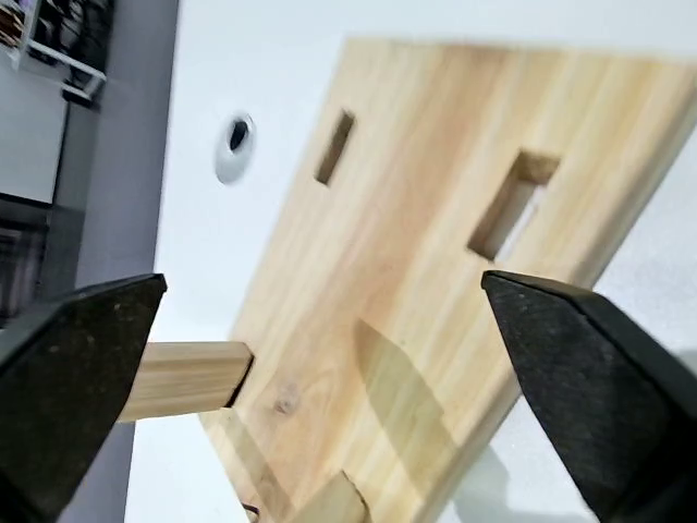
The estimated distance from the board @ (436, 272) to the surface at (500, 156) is 5.3 cm.
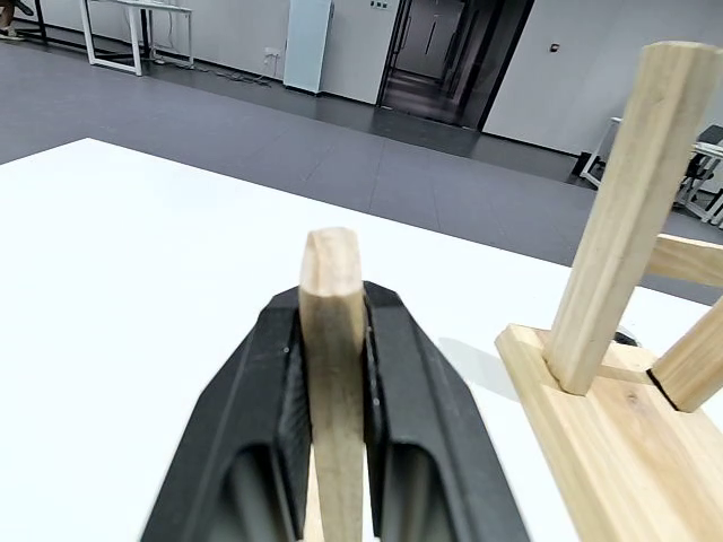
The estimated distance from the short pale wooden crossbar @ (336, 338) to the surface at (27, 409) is 22.9 cm.
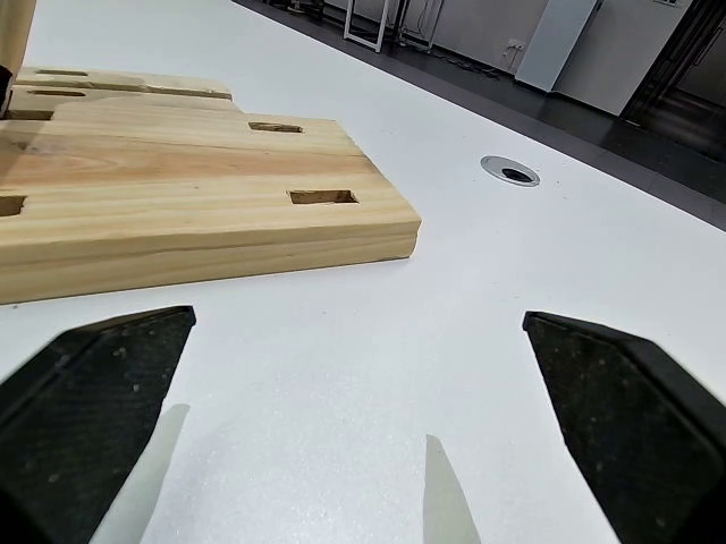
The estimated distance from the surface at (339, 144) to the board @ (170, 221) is 13.1 cm.
